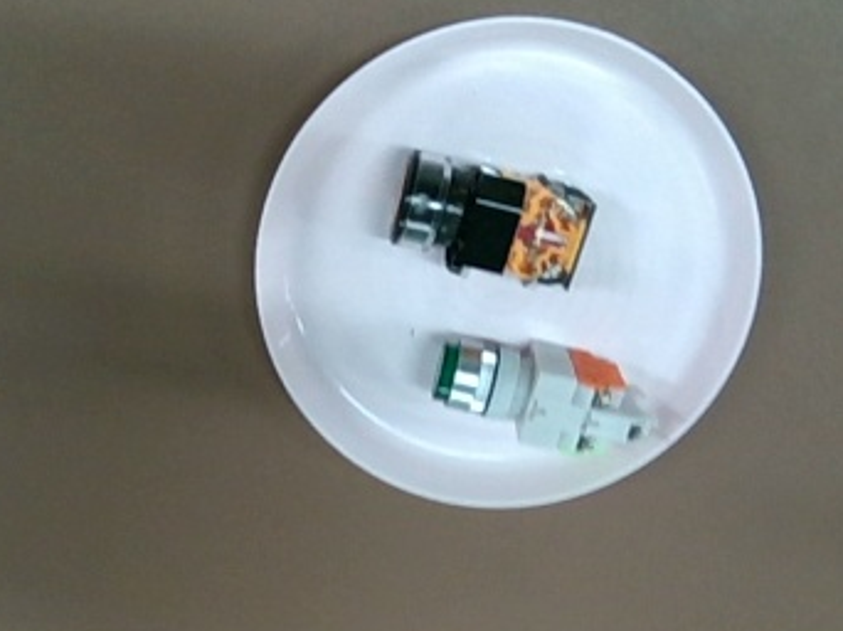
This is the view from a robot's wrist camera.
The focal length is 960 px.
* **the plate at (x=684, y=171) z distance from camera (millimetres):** 340
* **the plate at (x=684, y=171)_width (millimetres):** 186
